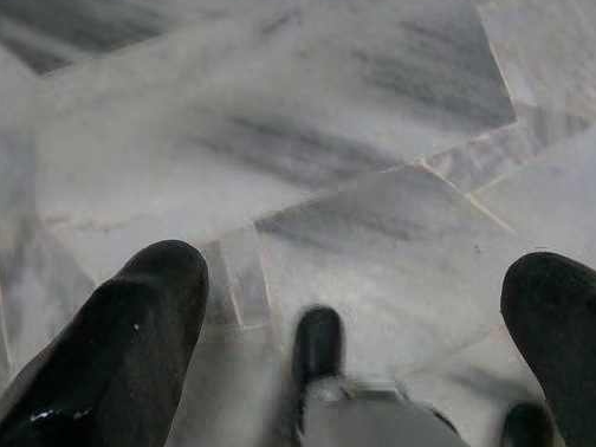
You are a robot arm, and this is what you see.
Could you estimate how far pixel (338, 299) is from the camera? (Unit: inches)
It's roughly 26.1 in from the lens.
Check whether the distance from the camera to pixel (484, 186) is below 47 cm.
No
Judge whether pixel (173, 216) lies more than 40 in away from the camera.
No
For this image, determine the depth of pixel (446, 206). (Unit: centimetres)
Estimated at 68.5 cm.
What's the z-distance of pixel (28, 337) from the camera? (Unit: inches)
The depth is 25.8 in.
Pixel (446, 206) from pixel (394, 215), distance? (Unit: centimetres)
That's roughly 7.8 cm.
